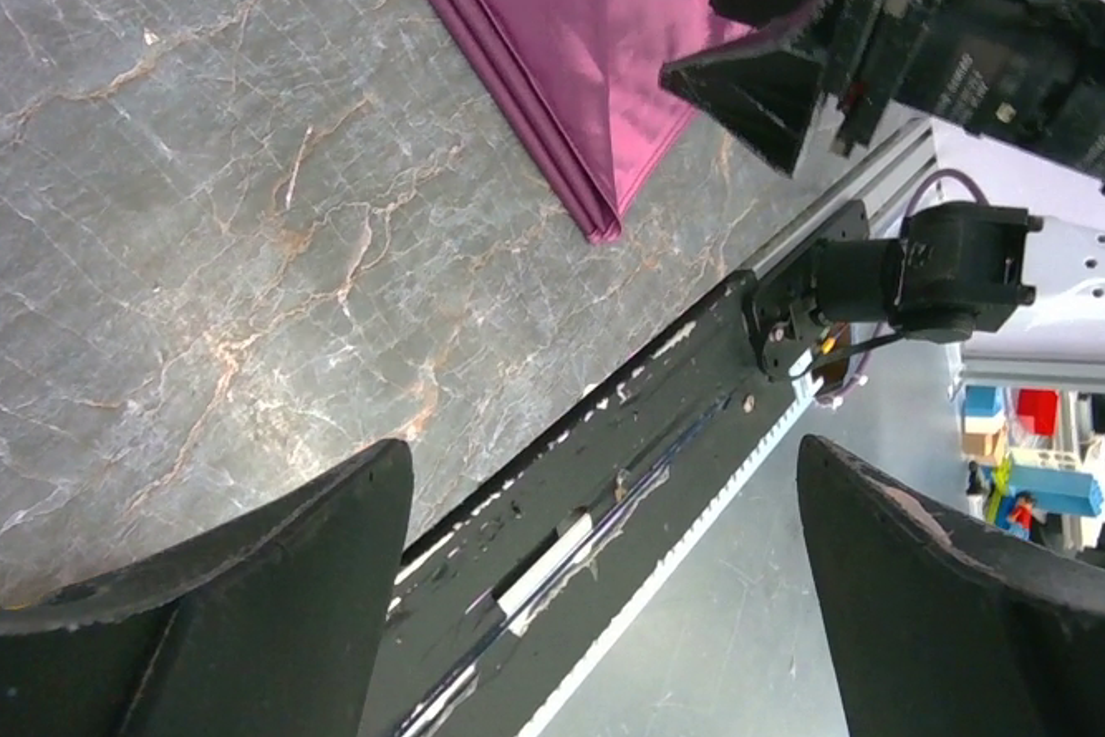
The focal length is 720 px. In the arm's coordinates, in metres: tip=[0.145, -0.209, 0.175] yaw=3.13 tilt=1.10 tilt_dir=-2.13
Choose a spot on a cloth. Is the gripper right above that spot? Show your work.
Cloth: at (570, 25)
Where the gripper would land: (277, 404)
Offset right in the picture ≈ 0.145 m
Offset up in the picture ≈ 0.185 m
Picture right, in the arm's axes = (cos(yaw), sin(yaw)) = (cos(3.13), sin(3.13)) = (-1.000, 0.012)
Picture up, in the arm's axes = (-sin(yaw), cos(yaw)) = (-0.012, -1.000)
Move = offset right × picture right + offset up × picture up = 0.145 × (-1.000, 0.012) + 0.185 × (-0.012, -1.000) = (-0.147, -0.183) m
Target = tip + move = (0.145, -0.209) + (-0.147, -0.183) = (-0.002, -0.392) m
Distance to move = √((-0.147)² + (-0.183)²) = 0.235 m
Lined up (within 0.02 m)? 0.235 ≥ 0.02, so no
